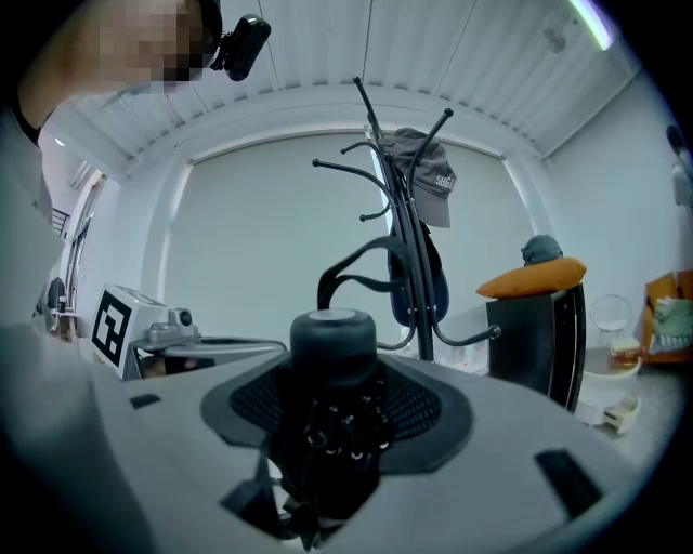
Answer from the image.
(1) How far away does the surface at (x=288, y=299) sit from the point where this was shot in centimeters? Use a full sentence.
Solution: Looking through the camera, the surface at (x=288, y=299) is about 93.1 centimetres away.
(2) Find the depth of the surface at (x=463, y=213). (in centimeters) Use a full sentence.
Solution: The estimated depth of the surface at (x=463, y=213) from the camera is 105.5 centimetres.
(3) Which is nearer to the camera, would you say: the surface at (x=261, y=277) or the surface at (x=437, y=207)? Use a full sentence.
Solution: Checking the surface at (x=261, y=277) against the surface at (x=437, y=207), the one with less depth is the surface at (x=437, y=207).
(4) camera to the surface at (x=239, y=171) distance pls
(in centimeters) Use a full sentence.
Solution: Looking through the camera, the surface at (x=239, y=171) is about 103.9 centimetres away.
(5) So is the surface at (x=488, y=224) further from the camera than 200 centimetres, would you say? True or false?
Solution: false
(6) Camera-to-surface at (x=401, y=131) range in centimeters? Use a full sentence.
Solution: The surface at (x=401, y=131) lies at roughly 32.0 centimetres from the camera.
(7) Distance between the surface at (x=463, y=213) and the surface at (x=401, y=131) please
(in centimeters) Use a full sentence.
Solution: A string stretched from the surface at (x=463, y=213) to the surface at (x=401, y=131) would measure 110.0 centimetres.
